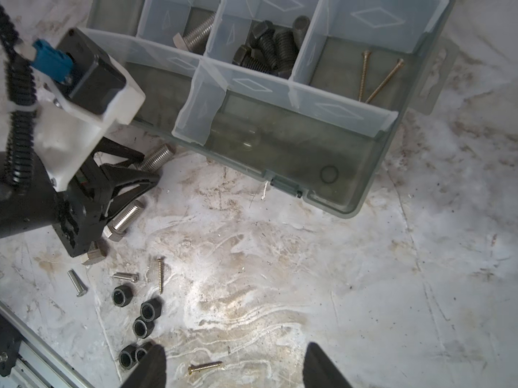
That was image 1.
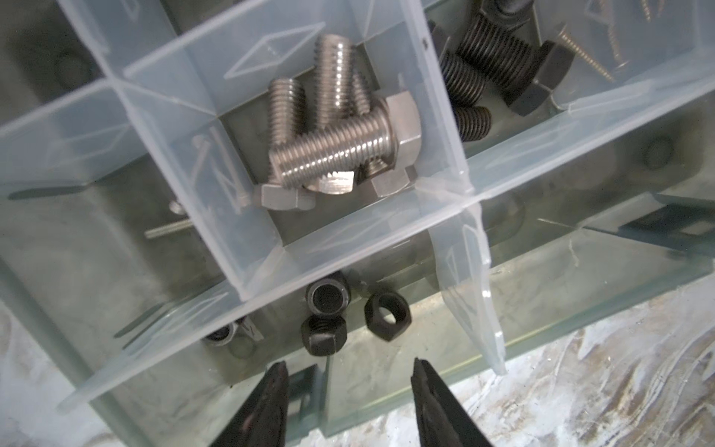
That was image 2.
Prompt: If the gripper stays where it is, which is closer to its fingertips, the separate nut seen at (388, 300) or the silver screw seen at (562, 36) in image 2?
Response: separate nut

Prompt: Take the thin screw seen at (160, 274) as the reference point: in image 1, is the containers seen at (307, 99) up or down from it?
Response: up

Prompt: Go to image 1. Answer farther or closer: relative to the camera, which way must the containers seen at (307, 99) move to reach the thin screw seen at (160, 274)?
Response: farther

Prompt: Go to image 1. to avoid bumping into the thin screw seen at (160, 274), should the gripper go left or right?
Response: right

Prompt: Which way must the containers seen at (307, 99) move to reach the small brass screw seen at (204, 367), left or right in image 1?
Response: left

